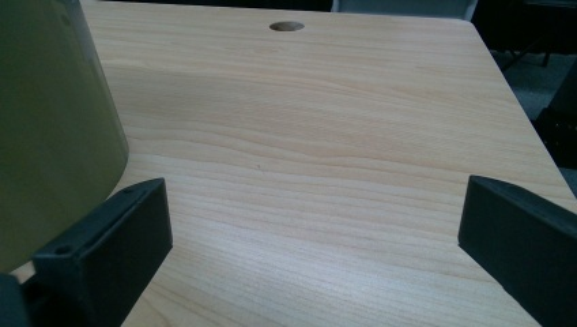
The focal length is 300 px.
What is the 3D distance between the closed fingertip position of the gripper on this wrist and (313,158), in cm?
8.6

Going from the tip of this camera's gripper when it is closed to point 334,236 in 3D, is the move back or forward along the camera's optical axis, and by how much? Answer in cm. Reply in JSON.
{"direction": "forward", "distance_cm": 3.9}

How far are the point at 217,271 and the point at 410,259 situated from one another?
0.300ft

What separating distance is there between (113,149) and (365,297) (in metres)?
0.16

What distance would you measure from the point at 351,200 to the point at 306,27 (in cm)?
32.0

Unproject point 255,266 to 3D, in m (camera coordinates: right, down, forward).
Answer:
(-0.015, 0.049, 0.140)

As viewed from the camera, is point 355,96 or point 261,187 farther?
point 355,96

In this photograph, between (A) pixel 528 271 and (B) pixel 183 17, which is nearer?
(A) pixel 528 271

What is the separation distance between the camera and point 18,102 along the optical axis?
116 mm

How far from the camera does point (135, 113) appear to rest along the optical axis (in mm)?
247

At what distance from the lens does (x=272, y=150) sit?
0.20m

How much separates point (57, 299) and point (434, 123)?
23.7 cm

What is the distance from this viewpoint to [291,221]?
159mm

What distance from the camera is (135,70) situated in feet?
1.03

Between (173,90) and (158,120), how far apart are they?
0.05m

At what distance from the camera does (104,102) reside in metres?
0.17

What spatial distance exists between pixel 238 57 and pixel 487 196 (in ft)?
1.00

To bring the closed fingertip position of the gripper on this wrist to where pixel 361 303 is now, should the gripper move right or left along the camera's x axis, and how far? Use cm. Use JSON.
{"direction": "right", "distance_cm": 2.2}

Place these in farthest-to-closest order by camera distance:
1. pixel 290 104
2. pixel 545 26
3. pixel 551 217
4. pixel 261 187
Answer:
1. pixel 545 26
2. pixel 290 104
3. pixel 261 187
4. pixel 551 217

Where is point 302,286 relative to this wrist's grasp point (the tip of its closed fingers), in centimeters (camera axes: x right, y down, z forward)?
(-0.2, 4.8, 1.9)

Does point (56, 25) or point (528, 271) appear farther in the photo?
point (56, 25)

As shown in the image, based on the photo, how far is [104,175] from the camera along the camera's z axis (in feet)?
0.55

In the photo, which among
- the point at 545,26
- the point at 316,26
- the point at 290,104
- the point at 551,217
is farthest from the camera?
the point at 545,26

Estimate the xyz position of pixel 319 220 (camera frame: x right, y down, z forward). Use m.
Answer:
(0.017, 0.030, 0.159)

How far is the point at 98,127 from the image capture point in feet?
0.54

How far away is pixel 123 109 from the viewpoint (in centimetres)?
25.3

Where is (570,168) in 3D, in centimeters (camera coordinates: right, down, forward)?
(107.0, 1.8, 111.2)
